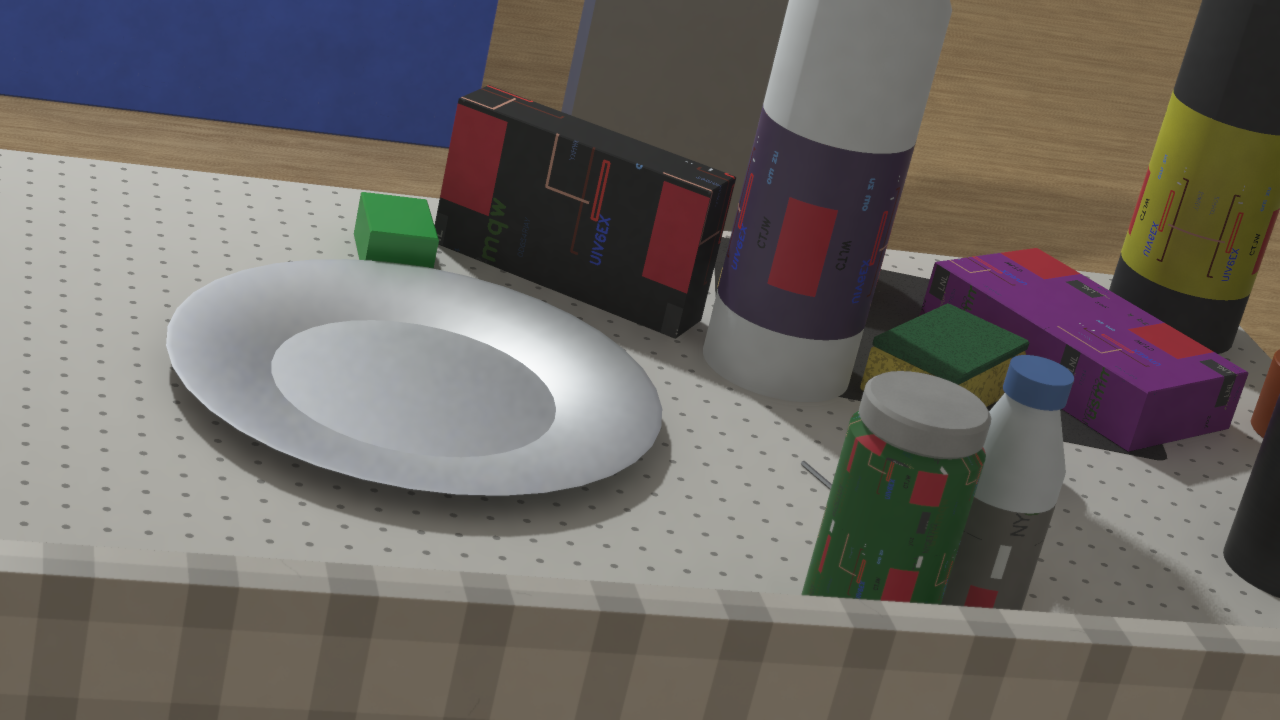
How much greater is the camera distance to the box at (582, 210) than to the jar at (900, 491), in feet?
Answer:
1.2 ft, approximately.
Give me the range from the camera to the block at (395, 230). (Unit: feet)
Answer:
The depth is 4.7 ft.
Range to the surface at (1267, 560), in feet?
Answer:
Close to 4.3 ft.
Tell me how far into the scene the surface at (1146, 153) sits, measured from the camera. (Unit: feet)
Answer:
The camera is 14.1 ft from the surface at (1146, 153).
